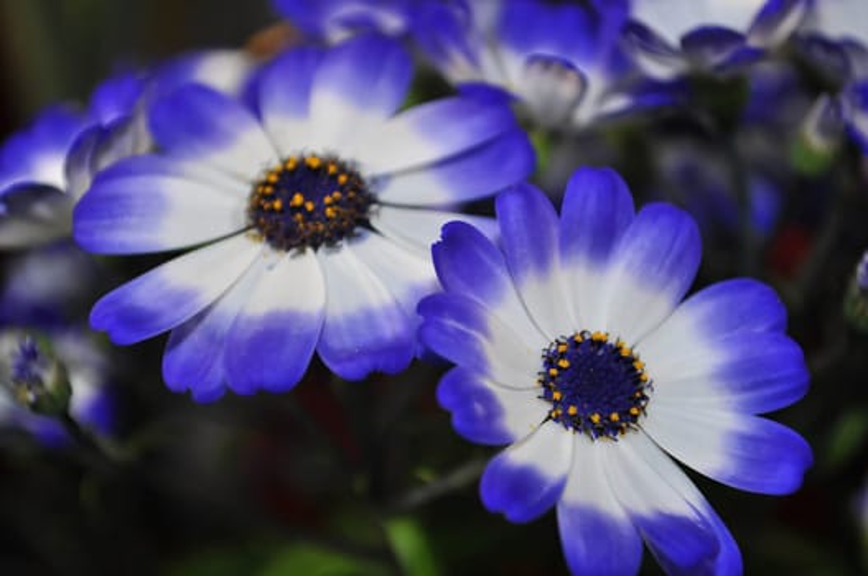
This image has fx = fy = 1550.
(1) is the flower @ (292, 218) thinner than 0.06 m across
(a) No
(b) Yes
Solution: b
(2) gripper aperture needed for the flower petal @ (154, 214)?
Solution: 0.008 m
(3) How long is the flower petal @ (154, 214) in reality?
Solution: 0.017 m
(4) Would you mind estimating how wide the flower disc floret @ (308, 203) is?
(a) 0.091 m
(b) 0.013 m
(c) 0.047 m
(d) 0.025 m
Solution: b
